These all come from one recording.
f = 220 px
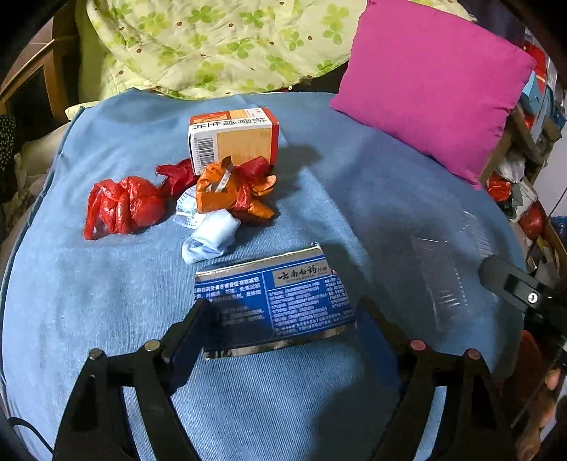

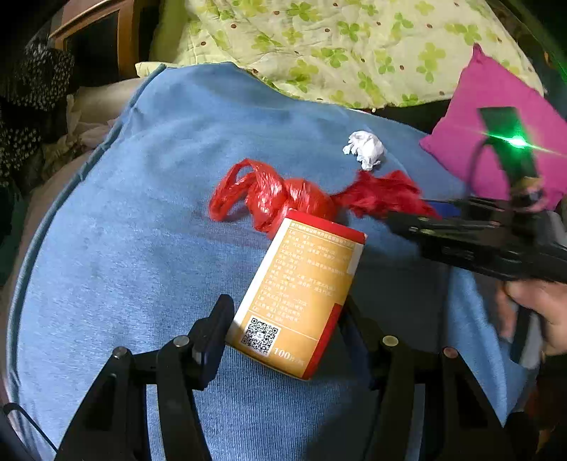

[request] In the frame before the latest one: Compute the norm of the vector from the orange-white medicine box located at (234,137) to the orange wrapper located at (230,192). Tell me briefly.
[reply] About 5.0 centimetres, straight-line.
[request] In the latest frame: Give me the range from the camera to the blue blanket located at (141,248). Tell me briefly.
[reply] It's roughly 15.5 centimetres from the lens.
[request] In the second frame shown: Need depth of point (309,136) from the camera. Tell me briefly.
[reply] Approximately 32.0 centimetres.
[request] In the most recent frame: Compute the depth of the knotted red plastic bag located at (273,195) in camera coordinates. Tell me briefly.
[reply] It's 16.9 centimetres away.
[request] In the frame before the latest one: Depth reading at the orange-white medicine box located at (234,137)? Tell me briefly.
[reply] The camera is 16.8 centimetres from the orange-white medicine box located at (234,137).
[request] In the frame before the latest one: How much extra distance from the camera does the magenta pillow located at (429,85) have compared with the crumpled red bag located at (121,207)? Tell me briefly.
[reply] Estimated 7.4 centimetres.
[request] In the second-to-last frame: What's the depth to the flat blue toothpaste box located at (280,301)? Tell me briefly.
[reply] That's 11.8 centimetres.
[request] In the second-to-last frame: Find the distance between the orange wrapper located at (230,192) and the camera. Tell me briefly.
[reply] The camera is 16.9 centimetres from the orange wrapper located at (230,192).
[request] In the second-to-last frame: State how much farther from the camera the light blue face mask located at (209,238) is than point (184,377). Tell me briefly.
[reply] The gap is 8.2 centimetres.
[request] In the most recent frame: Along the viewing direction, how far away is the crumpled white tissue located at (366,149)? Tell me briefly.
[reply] Around 25.7 centimetres.
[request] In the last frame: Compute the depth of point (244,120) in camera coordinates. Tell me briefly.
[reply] The camera is 32.8 centimetres from point (244,120).
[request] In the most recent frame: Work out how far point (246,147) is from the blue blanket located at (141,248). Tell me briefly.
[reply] roughly 18.7 centimetres
